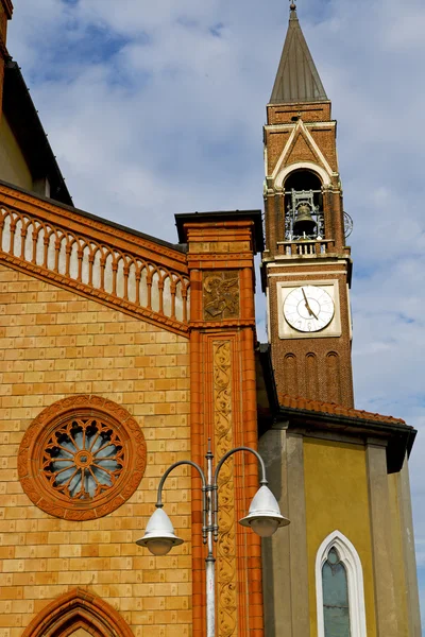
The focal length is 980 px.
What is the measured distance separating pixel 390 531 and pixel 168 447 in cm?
496

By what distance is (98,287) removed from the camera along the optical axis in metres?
15.6

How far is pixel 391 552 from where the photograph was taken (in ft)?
56.0

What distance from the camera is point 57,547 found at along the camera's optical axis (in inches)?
553

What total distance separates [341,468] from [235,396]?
13.0 ft

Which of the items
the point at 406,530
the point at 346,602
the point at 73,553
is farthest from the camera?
the point at 406,530

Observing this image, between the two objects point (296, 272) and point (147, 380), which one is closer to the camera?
point (147, 380)

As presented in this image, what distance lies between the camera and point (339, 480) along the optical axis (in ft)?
57.6

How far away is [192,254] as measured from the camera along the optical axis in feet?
50.8

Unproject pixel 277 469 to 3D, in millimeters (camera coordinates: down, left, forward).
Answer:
(2636, -1138, 17109)

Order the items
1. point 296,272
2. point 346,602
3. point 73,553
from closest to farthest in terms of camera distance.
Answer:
point 73,553
point 346,602
point 296,272

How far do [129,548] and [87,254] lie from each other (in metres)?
4.78

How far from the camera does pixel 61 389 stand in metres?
15.1

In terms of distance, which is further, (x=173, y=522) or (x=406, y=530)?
(x=406, y=530)

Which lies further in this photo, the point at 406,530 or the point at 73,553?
the point at 406,530

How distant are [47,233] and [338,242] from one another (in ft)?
117

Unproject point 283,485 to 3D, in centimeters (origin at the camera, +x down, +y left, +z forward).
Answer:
(289, -122, 1698)

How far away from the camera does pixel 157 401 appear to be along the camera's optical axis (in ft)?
48.7

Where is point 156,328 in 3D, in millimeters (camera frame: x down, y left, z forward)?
(157, 870, 15320)

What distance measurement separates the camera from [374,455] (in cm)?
1791

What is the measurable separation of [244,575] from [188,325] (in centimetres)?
389

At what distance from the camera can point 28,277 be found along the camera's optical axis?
15859 millimetres

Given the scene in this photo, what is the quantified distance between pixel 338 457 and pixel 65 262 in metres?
6.07
